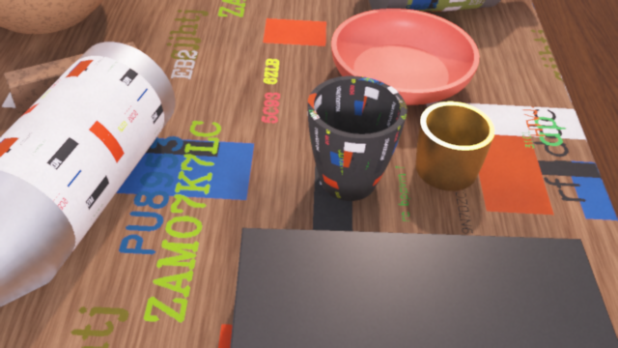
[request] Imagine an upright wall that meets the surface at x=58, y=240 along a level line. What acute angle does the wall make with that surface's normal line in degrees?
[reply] 80
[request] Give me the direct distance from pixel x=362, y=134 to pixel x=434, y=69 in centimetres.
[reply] 15.3
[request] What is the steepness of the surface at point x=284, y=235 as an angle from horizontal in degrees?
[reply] 0
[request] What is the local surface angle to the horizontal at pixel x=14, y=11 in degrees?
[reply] 60
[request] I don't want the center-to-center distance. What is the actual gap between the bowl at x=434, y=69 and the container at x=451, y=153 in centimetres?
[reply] 2.2
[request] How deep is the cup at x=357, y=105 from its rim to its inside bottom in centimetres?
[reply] 5.4
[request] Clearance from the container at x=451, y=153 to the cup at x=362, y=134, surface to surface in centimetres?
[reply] 1.6
